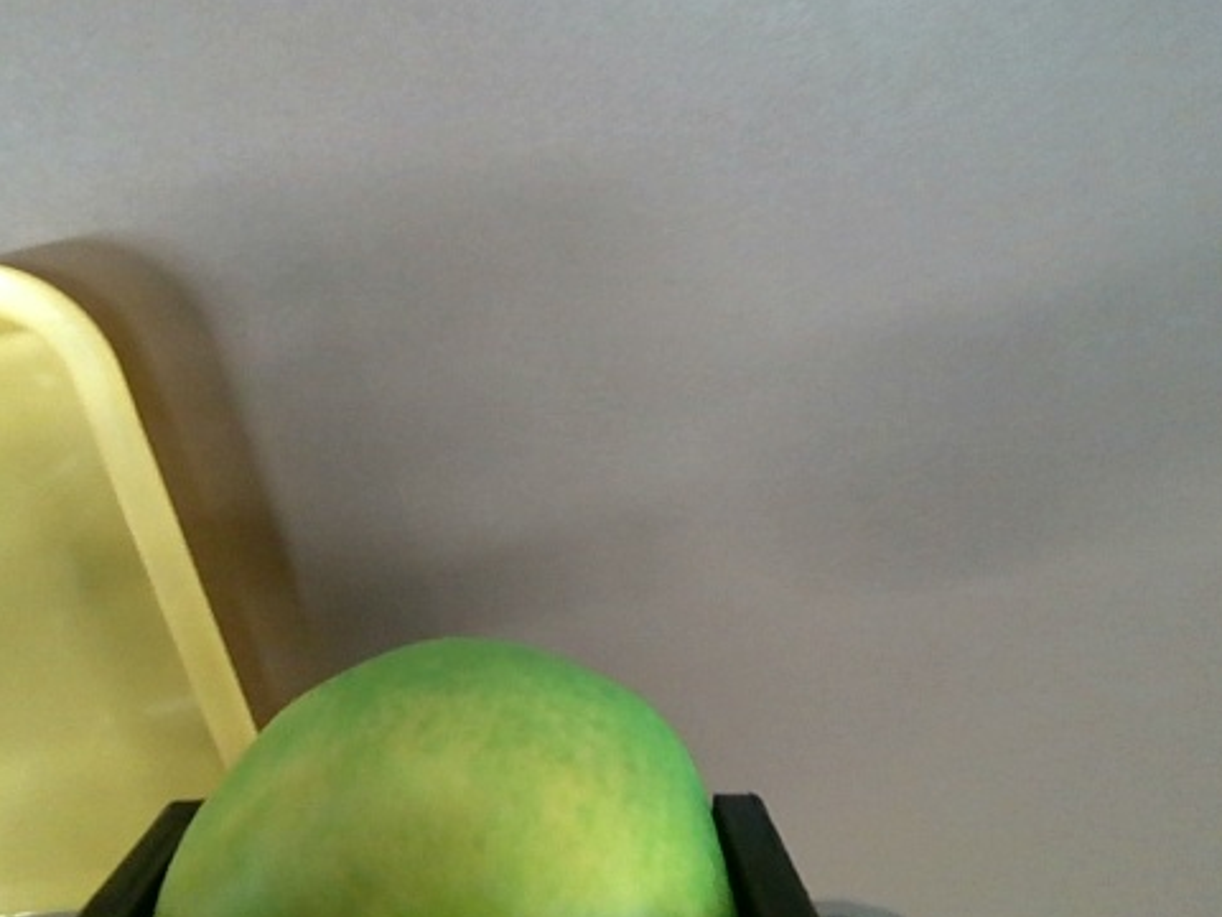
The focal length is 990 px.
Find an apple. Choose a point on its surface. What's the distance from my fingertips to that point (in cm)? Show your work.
Where the fingertips would meet: pixel (465, 826), depth ~ 16.4 cm
Apple: pixel (444, 859), depth ~ 10.6 cm
Forward = object depth - fingertip depth = 10.6 - 16.4 = -5.8 cm
Right of the fingertips ~ 0.2 cm
Down from the fingertips ~ -1.7 cm
Straight-line distance = sqrt(forward**2 + right**2 + down**2) = sqrt((-5.8)**2 + 0.2**2 + (-1.7)**2) = 6.0 cm
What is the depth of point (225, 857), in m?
0.114
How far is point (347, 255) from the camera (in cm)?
28.2
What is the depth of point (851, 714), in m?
0.332
